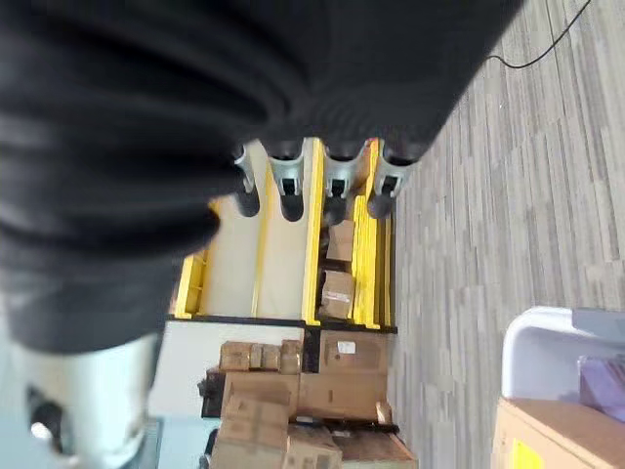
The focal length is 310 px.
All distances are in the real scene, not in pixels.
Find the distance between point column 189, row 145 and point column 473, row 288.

1293 mm

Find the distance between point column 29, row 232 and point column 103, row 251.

15 mm

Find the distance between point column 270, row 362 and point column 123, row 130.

1861 mm

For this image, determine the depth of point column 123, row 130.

60 mm

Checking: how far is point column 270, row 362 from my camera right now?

1787 mm

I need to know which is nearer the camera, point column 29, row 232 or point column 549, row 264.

point column 29, row 232

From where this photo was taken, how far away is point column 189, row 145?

68 mm

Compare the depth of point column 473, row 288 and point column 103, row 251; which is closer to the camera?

point column 103, row 251

